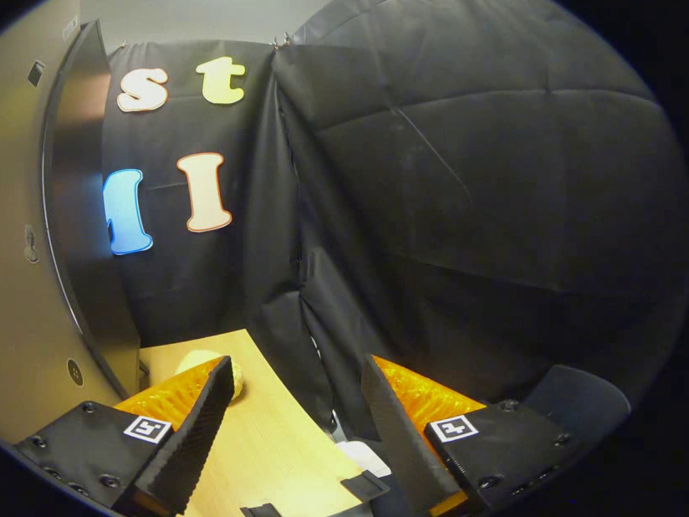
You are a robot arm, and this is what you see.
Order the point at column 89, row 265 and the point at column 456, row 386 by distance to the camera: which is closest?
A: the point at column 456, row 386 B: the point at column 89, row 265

B

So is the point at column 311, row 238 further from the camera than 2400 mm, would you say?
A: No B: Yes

A

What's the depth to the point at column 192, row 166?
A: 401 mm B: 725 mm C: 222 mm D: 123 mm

B

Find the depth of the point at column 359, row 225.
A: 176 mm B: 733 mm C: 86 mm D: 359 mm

B

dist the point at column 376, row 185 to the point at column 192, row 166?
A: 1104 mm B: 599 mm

B

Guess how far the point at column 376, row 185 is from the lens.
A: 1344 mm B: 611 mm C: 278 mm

B

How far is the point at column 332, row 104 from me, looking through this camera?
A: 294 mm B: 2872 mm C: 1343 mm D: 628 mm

D

